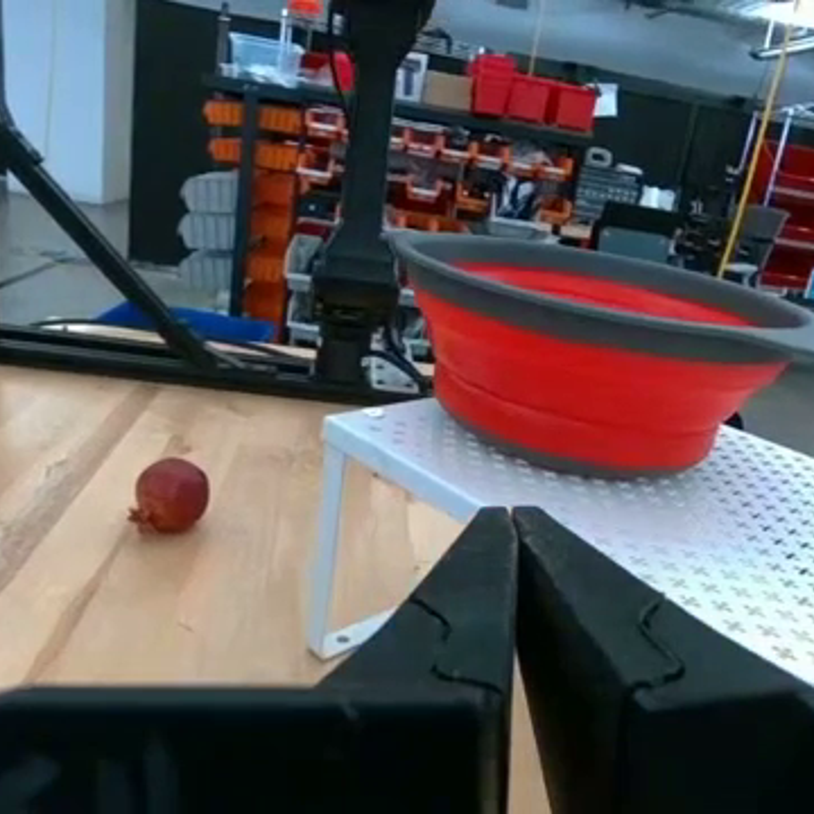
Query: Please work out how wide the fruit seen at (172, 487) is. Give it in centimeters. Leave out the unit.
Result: 4.3
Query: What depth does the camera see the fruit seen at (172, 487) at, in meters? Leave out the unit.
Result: 0.470
